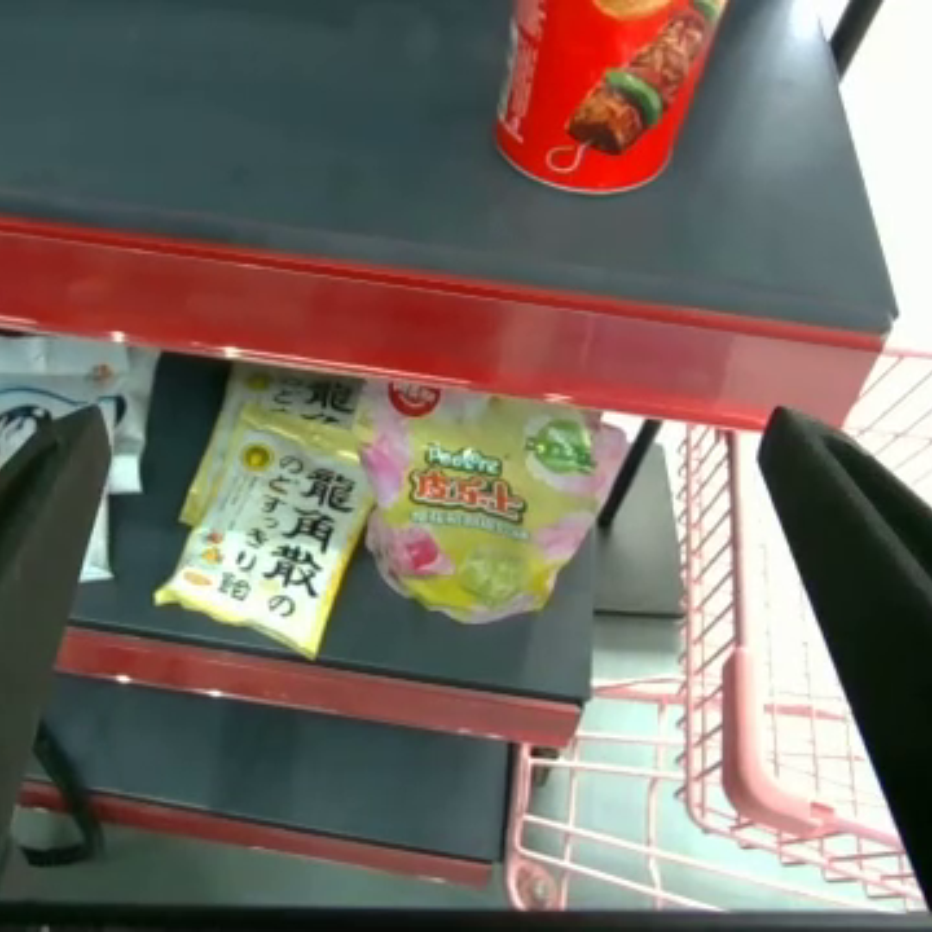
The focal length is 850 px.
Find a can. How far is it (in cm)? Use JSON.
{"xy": [607, 55], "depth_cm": 25.8}
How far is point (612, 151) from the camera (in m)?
0.28
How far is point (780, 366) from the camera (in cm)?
28.6
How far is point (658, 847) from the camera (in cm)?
100.9
